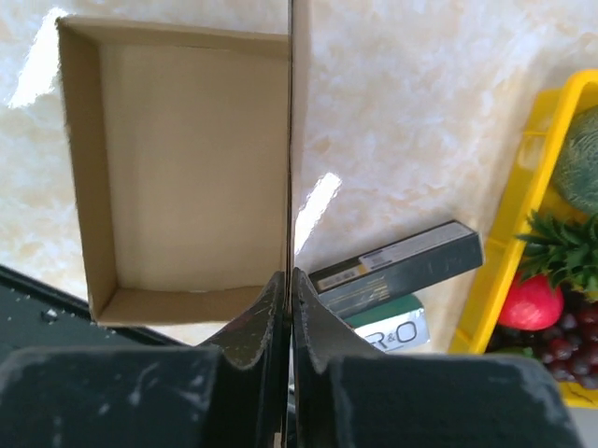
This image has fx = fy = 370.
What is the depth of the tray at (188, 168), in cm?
33.9
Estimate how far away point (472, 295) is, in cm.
45.2
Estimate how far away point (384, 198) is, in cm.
41.2
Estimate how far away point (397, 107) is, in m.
0.39
